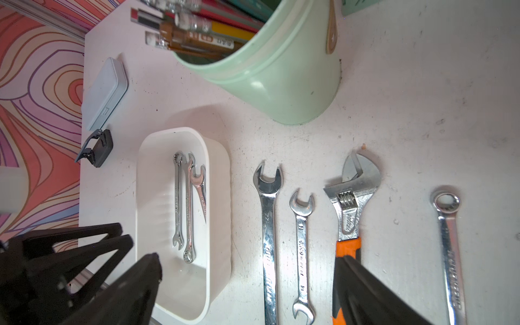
the smaller wrench at <177, 239> offset from gripper (L/R) = left 141 mm
end effector approach offset of the smaller wrench at <177, 239> = 182 mm
